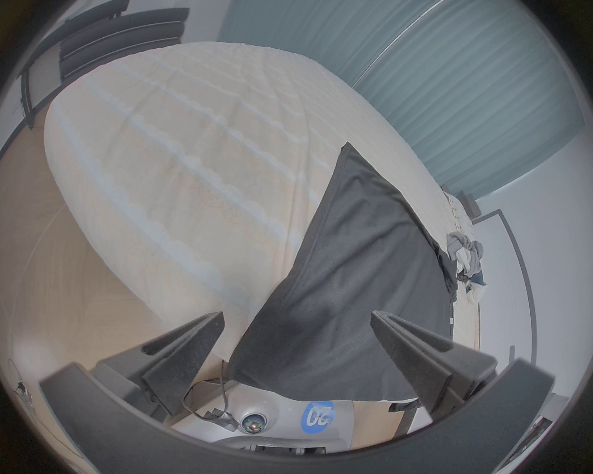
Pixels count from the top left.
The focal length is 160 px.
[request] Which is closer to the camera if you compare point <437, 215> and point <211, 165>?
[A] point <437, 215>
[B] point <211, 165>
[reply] [B]
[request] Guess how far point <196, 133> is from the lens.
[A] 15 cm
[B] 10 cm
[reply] [A]
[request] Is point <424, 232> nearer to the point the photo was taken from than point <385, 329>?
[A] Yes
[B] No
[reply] [B]
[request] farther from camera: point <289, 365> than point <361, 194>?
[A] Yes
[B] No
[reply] [B]
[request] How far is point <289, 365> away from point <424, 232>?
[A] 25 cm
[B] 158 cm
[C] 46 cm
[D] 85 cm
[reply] [C]
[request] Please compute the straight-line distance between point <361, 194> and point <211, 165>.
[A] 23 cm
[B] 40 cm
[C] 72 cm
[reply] [A]
